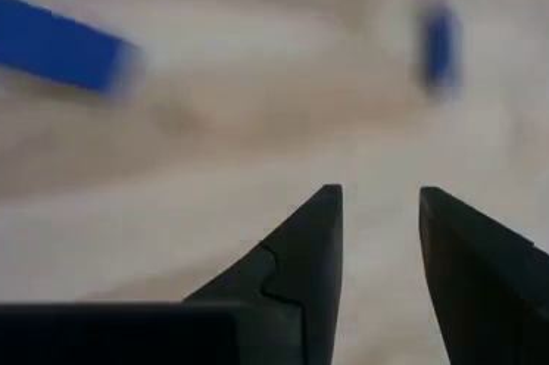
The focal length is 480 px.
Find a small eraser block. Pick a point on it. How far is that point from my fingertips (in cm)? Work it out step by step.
Where the fingertips would meet: pixel (382, 205), depth: about 11.0 cm
Small eraser block: pixel (21, 37), depth: about 14.5 cm
Forward = object depth - fingertip depth = 14.5 - 11.0 = 3.5 cm
Right of the fingertips: about -10.7 cm
Down from the fingertips: about -4.5 cm
Distance = sqrt(forward^2 + right^2 + down^2) = sqrt(3.5^2 + (-10.7)^2 + (-4.5)^2) = 12.1 cm
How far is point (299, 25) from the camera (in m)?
0.210
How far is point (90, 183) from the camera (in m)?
0.170
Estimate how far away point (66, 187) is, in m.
0.165
